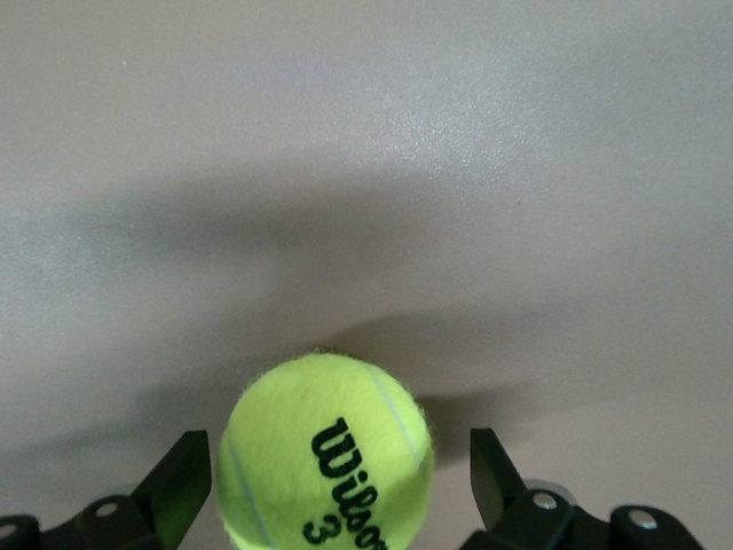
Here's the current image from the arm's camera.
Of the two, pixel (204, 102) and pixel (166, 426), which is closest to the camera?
Pixel (204, 102)
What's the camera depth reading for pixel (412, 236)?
16.0 cm
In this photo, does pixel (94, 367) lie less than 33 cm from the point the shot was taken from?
Yep
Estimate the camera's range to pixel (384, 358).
17.0 cm
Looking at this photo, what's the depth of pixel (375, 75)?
14.9 cm
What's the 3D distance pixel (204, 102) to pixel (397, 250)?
8.4 cm
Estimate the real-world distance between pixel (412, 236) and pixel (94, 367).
13.0 cm
